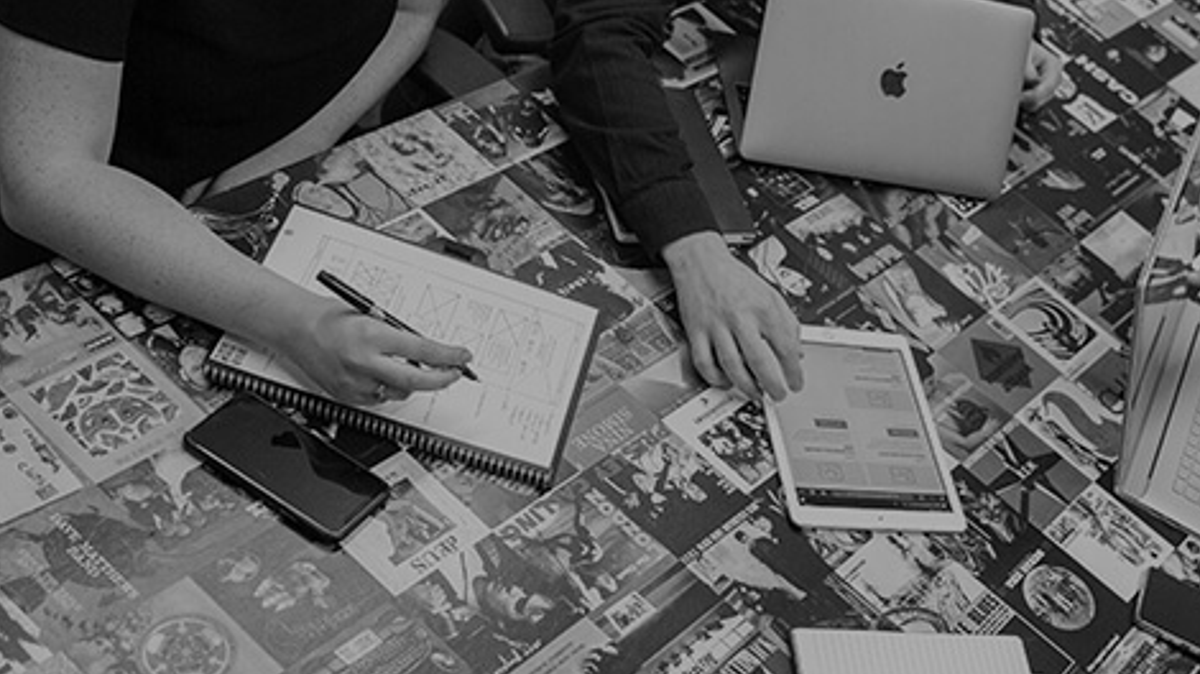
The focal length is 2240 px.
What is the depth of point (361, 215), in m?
1.920
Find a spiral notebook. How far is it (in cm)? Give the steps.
Position in the image: (437, 310)
Opposite edges: (264, 264), (575, 402)
Size in pixels = √((575 − 264)² + (402 − 264)²) = 340 px
True size ≈ 28.3 cm
Distance from the camera = focal length × true size / size in pixels = 2240 × 28.3 / 340 = 186.4 cm
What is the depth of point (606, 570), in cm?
175.9
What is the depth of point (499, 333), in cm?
186.9
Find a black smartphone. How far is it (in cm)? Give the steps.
Position in the image: (287, 468)
Opposite edges: (202, 419), (368, 514)
Size in pixels = √((368 − 202)² + (514 − 419)²) = 191 px
True size ≈ 14.7 cm
Distance from the camera = focal length × true size / size in pixels = 2240 × 14.7 / 191 = 172.4 cm
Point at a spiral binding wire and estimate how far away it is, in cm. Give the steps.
Position in the image: (381, 427)
Opposite edges: (205, 368), (547, 481)
Size in pixels = √((547 − 205)² + (481 − 368)²) = 360 px
True size ≈ 28.6 cm
Distance from the camera = focal length × true size / size in pixels = 2240 × 28.6 / 360 = 178.0 cm
